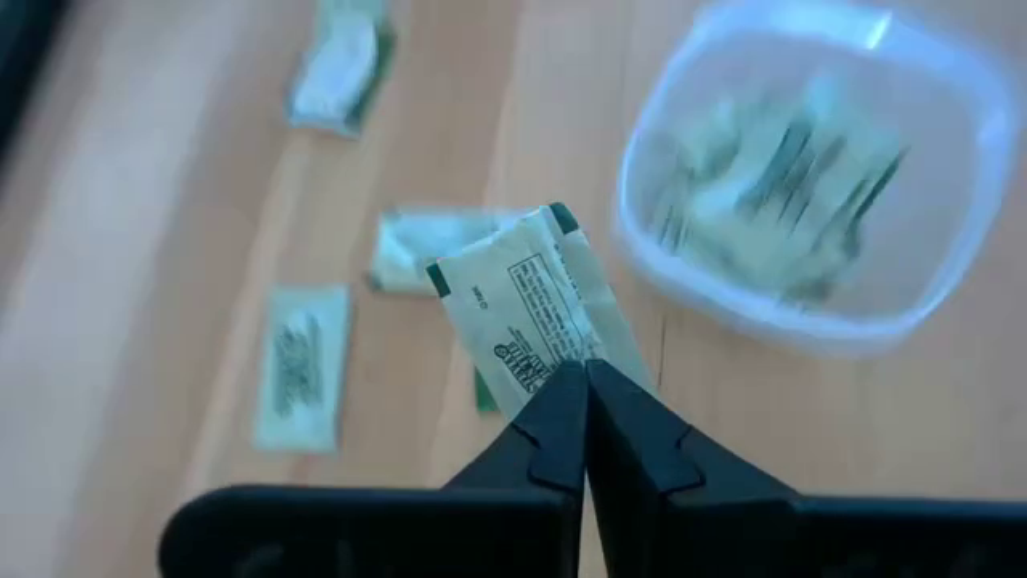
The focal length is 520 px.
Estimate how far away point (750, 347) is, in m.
0.175
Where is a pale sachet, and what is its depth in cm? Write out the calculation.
Location: (308, 315)
Endpoints: (293, 449), (312, 288)
Size in the image = sqrt((312 - 293)**2 + (449 - 288)**2) = 162 px
Real size ~ 6.1 cm
Distance from the camera = focal length * real size / size in the image = 520 * 6.1 / 162 = 19.6 cm
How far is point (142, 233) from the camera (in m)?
0.226
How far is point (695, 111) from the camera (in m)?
0.161
